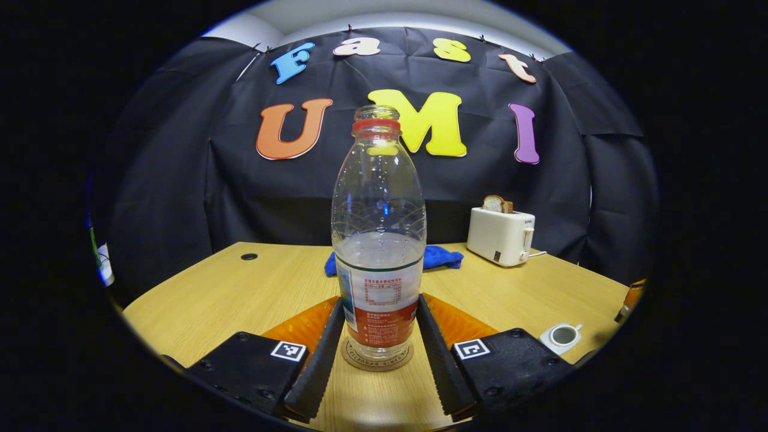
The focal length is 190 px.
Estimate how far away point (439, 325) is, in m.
0.095
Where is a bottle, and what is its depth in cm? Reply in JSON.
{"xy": [378, 240], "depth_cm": 9.4}
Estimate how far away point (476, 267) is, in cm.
42.6
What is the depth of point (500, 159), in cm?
58.9
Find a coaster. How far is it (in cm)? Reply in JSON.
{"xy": [376, 359], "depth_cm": 12.1}
